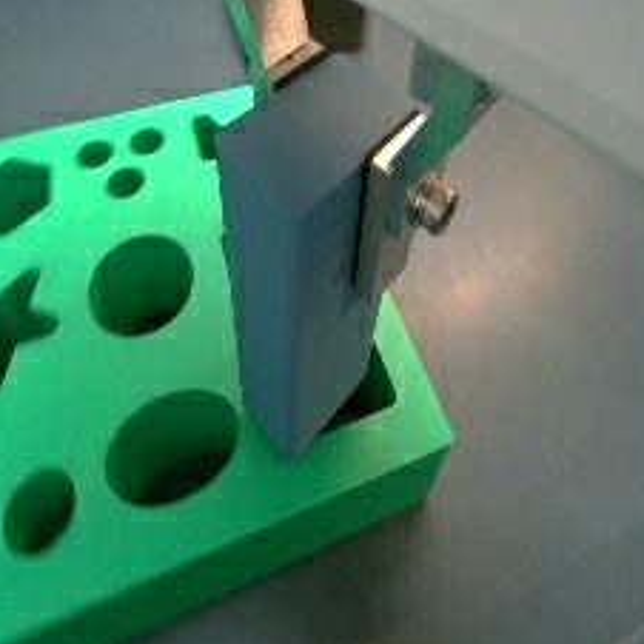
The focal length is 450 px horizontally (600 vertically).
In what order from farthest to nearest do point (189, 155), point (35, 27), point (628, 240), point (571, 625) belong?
1. point (35, 27)
2. point (628, 240)
3. point (189, 155)
4. point (571, 625)

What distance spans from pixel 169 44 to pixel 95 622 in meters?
0.399

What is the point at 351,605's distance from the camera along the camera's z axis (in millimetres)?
205

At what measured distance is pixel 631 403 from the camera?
10.50 inches

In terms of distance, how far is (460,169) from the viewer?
0.360 metres

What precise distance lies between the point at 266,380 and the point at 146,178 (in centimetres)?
16.1

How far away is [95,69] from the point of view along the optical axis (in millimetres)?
400

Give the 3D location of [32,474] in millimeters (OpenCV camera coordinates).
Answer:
(-116, 46, 173)

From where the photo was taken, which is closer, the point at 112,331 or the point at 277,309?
the point at 277,309

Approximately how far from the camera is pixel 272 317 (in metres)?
0.127

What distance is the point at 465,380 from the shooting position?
0.875ft

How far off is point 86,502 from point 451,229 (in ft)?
0.866

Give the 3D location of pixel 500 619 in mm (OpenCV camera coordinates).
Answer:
(82, 103, 207)

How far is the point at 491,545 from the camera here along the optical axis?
22.2 centimetres

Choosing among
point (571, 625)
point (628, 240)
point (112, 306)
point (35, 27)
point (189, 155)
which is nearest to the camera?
point (571, 625)

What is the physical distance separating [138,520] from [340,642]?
9.8 cm

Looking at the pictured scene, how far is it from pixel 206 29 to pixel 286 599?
1.353ft

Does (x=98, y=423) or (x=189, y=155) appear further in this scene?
(x=189, y=155)

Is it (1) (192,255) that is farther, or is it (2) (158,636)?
(1) (192,255)

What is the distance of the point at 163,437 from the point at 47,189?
0.512ft

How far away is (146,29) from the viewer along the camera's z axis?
0.440 meters

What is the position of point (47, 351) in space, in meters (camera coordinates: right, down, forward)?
(-0.126, 0.010, 0.199)

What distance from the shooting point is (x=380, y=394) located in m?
0.220
